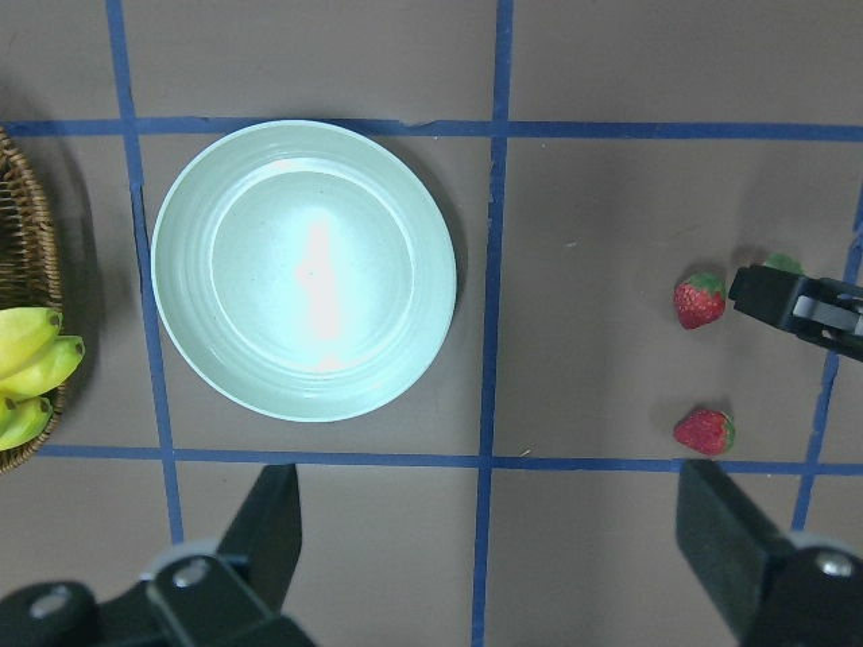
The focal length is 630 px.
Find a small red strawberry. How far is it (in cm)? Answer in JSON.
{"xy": [705, 432], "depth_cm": 43.4}
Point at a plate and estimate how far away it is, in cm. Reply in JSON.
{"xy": [304, 262], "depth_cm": 42.2}
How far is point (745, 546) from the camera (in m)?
0.112
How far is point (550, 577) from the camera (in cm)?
49.9
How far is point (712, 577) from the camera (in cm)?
12.6
